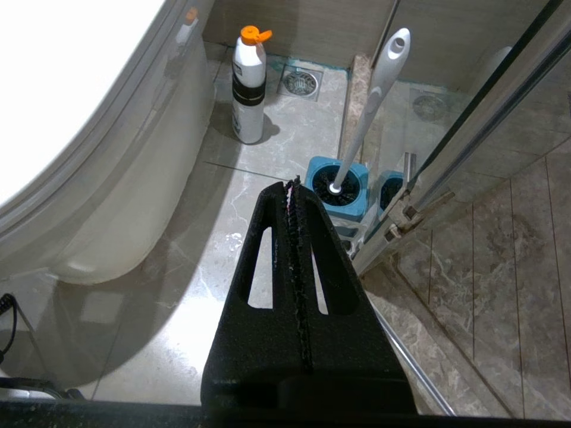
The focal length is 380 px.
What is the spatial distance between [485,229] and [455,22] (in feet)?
1.320

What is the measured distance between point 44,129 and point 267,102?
62.0 cm

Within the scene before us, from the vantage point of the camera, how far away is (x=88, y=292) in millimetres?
656

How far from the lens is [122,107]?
366mm

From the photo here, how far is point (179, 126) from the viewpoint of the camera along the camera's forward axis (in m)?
0.612

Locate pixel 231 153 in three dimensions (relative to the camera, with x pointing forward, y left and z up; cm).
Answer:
(80.4, 11.7, 12.8)

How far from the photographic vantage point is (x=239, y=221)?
2.419ft

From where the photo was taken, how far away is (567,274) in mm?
743

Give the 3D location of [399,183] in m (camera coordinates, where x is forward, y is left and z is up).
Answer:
(0.509, -0.143, 0.039)

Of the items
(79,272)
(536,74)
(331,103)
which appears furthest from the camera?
(331,103)

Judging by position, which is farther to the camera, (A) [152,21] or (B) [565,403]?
(B) [565,403]

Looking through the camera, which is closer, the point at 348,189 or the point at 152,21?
the point at 152,21

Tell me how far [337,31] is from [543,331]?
2.321ft

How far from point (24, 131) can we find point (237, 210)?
18.37 inches

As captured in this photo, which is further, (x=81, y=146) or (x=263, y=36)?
(x=263, y=36)

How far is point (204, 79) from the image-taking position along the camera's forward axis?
2.371 feet

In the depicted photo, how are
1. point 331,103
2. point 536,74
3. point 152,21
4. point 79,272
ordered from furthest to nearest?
point 331,103 → point 79,272 → point 152,21 → point 536,74

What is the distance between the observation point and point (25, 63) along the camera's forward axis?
32.7 centimetres

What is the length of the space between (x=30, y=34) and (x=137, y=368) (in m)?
0.499

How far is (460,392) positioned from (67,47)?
26.83 inches

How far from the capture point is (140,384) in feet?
1.948

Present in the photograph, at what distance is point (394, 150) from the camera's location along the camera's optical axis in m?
0.531

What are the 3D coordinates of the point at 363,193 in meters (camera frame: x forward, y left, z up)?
(0.608, -0.116, 0.032)
